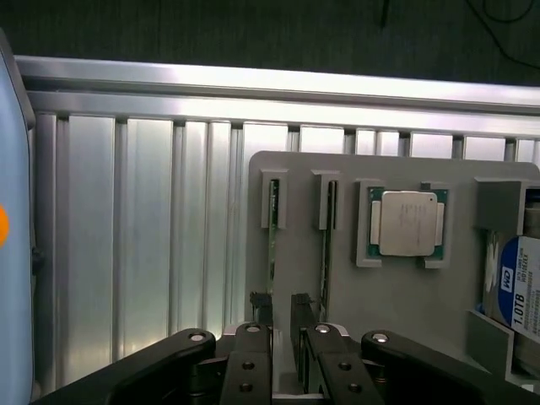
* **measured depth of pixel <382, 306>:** 23 cm
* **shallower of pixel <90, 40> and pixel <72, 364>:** pixel <72, 364>
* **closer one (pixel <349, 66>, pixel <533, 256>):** pixel <533, 256>
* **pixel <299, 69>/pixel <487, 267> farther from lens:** pixel <299, 69>
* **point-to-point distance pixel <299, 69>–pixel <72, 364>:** 102 cm
